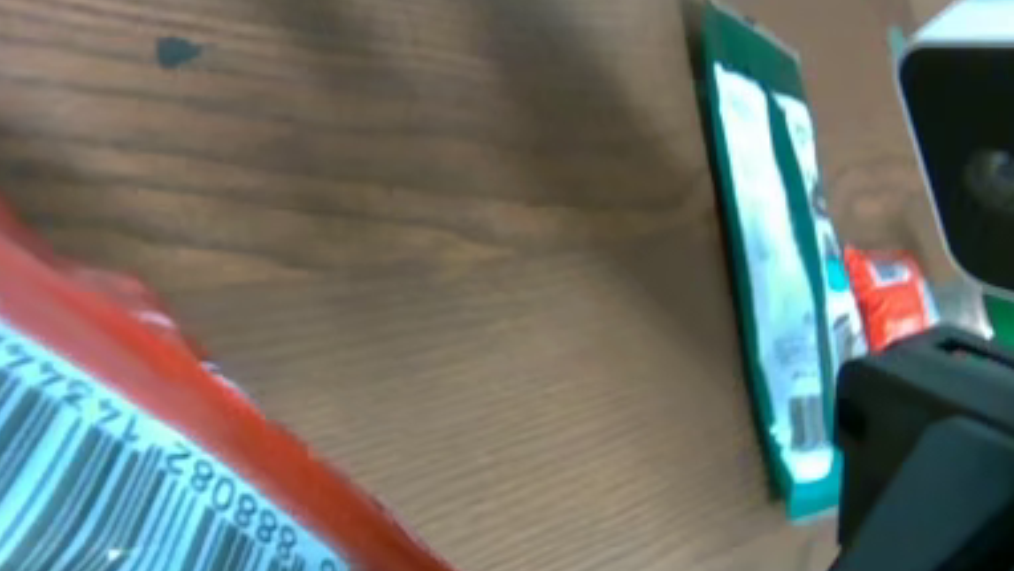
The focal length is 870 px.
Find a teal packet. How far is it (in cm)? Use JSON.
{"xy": [800, 317], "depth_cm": 50.6}
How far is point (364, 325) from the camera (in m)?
0.309
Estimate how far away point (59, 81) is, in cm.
25.0
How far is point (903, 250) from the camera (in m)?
0.694
